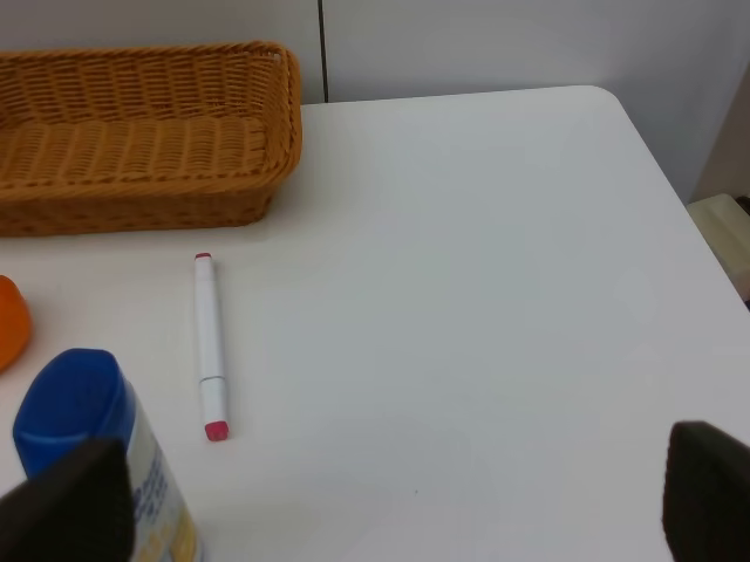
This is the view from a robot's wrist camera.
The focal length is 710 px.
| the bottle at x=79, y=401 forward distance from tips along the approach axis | 11.9 centimeters |
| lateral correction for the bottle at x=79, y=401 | left by 10.3 centimeters |
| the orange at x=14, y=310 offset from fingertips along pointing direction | 31.0 centimeters |
